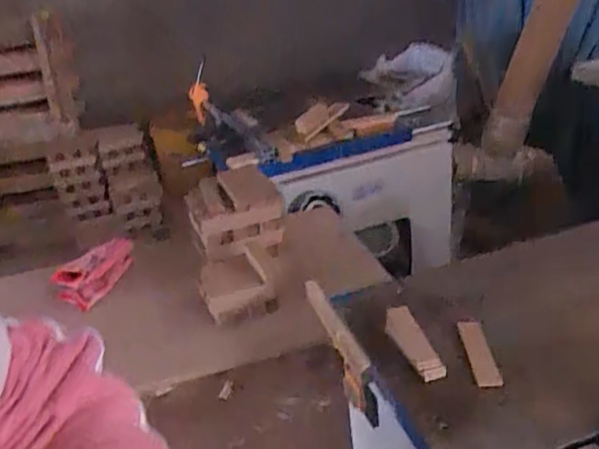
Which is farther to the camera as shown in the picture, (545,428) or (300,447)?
(300,447)

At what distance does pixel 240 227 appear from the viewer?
44.91 inches

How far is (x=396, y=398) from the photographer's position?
0.715 meters

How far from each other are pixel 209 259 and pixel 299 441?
15.50 inches

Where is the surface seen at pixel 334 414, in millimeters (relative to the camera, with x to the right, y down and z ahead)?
(65, 353, 1098)

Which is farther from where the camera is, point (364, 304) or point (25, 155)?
point (25, 155)

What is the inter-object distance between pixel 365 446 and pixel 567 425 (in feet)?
1.115

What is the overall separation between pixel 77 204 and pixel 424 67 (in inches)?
53.01

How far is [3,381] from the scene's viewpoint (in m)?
0.295

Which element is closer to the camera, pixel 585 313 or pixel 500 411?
pixel 500 411

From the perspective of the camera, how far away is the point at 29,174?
2.551 m

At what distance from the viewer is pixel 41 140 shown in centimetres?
253.4

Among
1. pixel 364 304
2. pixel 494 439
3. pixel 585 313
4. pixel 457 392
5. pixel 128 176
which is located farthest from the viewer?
pixel 128 176

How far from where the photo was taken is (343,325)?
32.87 inches

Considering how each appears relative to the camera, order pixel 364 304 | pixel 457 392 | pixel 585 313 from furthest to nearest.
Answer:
pixel 364 304, pixel 585 313, pixel 457 392

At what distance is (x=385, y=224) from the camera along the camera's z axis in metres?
1.656

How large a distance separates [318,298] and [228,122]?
0.903 meters

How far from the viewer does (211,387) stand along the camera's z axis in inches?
38.07

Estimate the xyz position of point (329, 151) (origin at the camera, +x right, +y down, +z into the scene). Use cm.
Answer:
(7.7, -19.1, 154.9)

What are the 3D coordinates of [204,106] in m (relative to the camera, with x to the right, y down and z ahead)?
(-0.352, -0.436, 2.194)

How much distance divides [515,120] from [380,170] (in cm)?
39.1

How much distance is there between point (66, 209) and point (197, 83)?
2.334 ft

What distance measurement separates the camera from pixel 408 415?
68.5 cm
